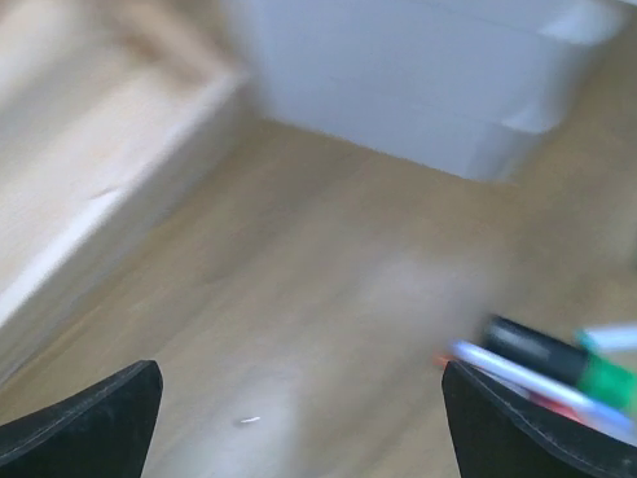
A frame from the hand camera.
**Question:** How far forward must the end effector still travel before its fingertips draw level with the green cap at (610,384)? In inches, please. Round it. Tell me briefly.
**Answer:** 4 inches.

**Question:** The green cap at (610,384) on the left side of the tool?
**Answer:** no

